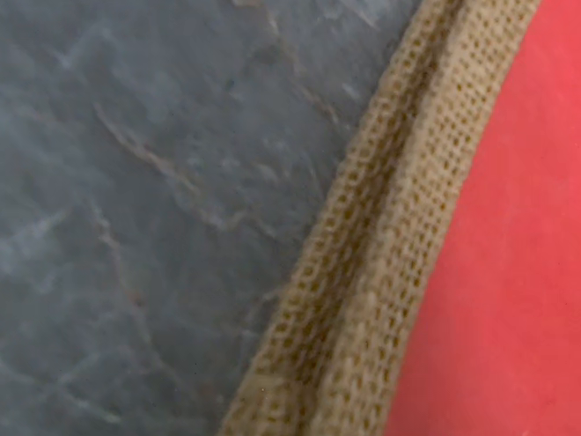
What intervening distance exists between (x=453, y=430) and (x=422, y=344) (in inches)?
0.62

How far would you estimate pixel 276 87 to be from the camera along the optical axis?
0.313ft

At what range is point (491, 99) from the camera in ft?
0.318

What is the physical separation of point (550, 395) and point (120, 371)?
0.074 metres

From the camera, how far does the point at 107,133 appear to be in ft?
0.279

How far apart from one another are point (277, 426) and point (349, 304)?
1.9cm

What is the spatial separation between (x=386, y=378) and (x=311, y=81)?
1.79 inches

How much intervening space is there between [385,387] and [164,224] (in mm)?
38

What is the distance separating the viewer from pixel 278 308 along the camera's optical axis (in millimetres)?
94

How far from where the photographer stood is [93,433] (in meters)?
0.083

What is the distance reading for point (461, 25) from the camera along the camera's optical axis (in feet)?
0.321

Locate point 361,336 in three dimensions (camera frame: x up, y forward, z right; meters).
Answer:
(-0.016, 0.087, 0.011)

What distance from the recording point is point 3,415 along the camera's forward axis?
0.261 feet

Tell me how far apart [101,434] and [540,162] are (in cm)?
8.1

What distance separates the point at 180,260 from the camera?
0.088m

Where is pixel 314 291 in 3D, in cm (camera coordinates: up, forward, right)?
(-1.1, 9.3, 0.5)

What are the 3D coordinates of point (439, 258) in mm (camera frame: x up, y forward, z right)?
(-6, 96, 25)

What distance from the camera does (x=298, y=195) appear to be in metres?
0.096
